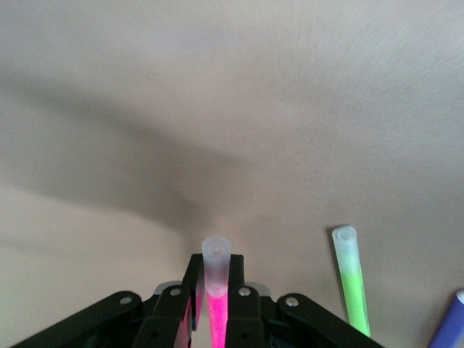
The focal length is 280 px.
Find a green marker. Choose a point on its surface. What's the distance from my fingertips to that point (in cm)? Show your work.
Where the fingertips would meet: pixel (216, 283), depth ~ 16.4 cm
Green marker: pixel (351, 283), depth ~ 21.1 cm
Ahead = object depth - fingertip depth = 21.1 - 16.4 = 4.7 cm
Right of the fingertips ~ 9.9 cm
Down from the fingertips ~ 1.8 cm
Straight-line distance = sqrt(ahead**2 + right**2 + down**2) = sqrt(4.7**2 + 9.9**2 + 1.8**2) = 11.1 cm
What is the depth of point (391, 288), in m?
0.223
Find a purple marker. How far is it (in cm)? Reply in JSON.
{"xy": [449, 326], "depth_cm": 22.3}
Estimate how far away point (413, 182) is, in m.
0.172
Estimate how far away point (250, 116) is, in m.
0.155
